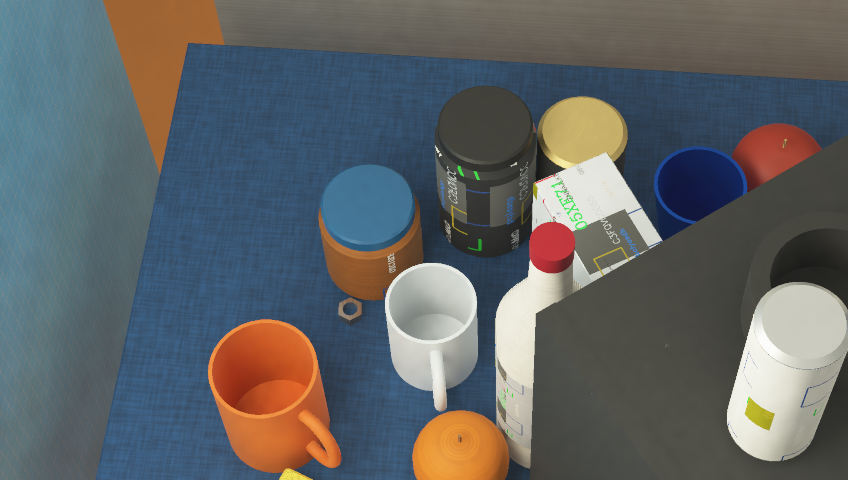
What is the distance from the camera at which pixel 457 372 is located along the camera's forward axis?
1.376 meters

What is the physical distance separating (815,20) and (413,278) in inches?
21.67

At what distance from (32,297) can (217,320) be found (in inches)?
6.10

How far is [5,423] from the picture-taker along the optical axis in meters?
1.366

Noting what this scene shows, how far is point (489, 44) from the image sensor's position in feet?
5.738

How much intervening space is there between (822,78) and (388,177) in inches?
22.70

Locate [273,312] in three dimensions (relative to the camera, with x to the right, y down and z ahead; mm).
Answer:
(-128, 62, 1437)

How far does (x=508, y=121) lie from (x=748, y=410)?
1.438 ft

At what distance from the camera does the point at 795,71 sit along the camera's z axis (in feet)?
5.695

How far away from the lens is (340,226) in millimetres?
1365

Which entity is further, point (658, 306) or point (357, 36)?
point (357, 36)

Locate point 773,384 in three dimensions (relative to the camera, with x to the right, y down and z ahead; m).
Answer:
(0.191, 0.079, 0.924)

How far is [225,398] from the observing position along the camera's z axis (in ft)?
4.441

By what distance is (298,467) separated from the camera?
1.363 metres

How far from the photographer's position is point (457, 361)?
1.359 metres

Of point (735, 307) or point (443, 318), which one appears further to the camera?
point (443, 318)

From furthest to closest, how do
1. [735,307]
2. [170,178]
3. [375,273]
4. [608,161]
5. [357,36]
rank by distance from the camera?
[357,36] > [170,178] > [375,273] > [608,161] > [735,307]

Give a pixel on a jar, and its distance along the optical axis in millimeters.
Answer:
(369,229), 1362 millimeters
